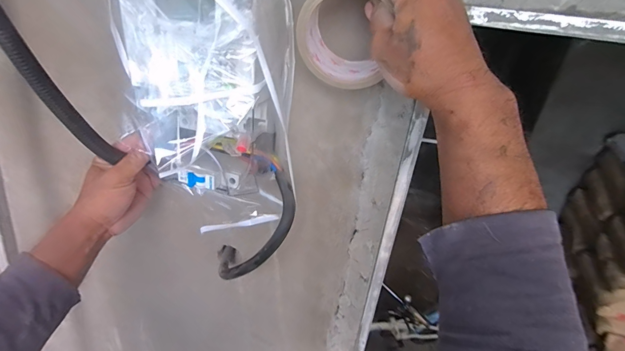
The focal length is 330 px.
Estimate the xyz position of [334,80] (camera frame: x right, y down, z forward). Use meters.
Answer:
(0.021, -0.089, 0.307)

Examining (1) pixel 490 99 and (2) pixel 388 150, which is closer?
(1) pixel 490 99

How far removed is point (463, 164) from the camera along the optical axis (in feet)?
0.695

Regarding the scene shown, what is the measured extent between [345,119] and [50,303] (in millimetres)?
375

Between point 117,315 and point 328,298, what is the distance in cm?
47.5

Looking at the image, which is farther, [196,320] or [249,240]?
[196,320]

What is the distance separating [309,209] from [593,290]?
2067mm

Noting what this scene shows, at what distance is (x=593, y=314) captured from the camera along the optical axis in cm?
168.4

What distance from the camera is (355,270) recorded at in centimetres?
47.2

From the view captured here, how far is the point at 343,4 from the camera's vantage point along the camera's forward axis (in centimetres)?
32.5

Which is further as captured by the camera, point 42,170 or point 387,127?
point 42,170

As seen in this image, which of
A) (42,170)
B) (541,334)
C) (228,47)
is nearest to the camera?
(541,334)

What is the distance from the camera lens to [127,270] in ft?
1.984

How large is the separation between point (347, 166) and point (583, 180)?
7.434ft

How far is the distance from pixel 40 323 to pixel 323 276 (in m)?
0.336

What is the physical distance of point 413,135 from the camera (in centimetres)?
36.1

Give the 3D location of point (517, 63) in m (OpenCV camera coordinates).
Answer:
(1.297, -0.709, 2.067)

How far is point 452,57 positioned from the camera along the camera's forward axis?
0.712 feet

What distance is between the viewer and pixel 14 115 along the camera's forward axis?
0.537 metres

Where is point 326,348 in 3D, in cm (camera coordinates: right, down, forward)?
(2.3, 29.7, 55.9)

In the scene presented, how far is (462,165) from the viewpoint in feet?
0.697

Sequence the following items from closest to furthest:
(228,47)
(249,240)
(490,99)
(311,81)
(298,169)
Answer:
1. (490,99)
2. (228,47)
3. (311,81)
4. (298,169)
5. (249,240)

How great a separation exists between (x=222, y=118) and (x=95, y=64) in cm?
26.0
